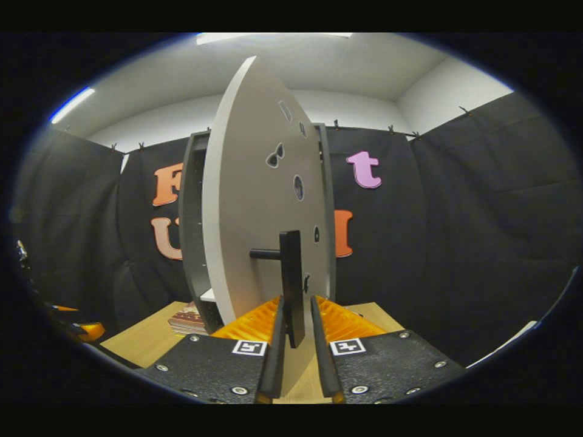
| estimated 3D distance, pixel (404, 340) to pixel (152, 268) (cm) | 123 |
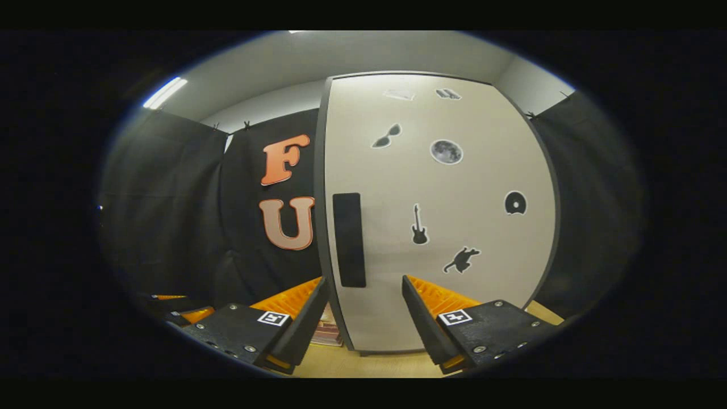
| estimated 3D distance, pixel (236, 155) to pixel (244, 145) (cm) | 7 |
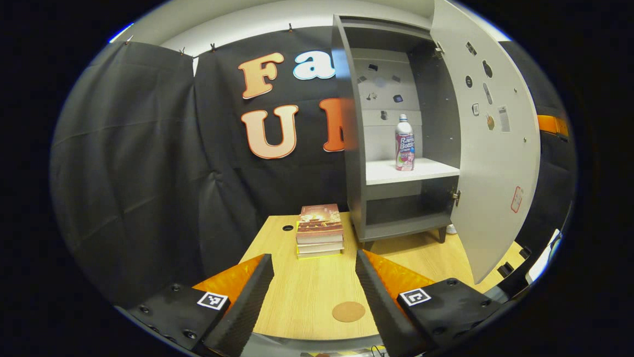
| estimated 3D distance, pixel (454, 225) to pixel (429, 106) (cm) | 52 |
